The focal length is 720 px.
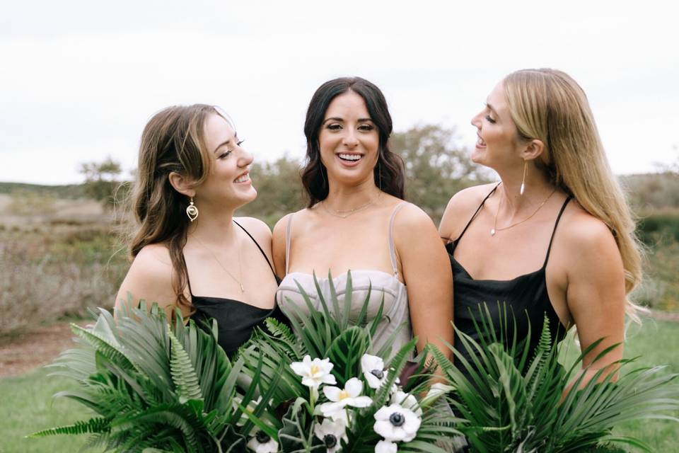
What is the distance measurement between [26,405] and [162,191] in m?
5.77

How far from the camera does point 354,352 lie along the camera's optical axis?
2.75 meters

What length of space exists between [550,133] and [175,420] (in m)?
2.16

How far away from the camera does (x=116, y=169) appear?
89.6ft

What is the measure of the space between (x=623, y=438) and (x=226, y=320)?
194 cm

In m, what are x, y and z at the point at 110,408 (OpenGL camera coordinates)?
(-0.82, -0.65, -2.58)

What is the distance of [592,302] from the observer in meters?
3.29

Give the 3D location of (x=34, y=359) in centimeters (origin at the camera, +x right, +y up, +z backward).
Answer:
(-477, -207, -1123)

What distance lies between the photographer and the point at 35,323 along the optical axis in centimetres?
1283

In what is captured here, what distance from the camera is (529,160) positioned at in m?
3.58

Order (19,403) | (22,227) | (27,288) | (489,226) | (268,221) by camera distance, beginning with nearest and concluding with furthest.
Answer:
(489,226) → (19,403) → (27,288) → (268,221) → (22,227)

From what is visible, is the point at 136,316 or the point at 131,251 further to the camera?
the point at 131,251

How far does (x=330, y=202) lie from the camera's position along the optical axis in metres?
4.23

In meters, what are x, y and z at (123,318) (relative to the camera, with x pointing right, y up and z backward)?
(-0.88, -0.37, -2.91)

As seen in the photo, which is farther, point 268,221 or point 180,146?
point 268,221

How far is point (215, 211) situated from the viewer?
13.5 ft

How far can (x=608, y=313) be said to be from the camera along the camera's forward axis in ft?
10.8

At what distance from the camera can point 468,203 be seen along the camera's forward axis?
4125 mm

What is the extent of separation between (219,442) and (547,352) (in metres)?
1.33

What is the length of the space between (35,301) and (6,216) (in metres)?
14.2

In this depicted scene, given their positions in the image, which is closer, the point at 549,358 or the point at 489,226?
the point at 549,358

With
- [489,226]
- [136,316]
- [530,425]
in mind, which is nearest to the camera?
[530,425]

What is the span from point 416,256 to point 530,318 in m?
0.64
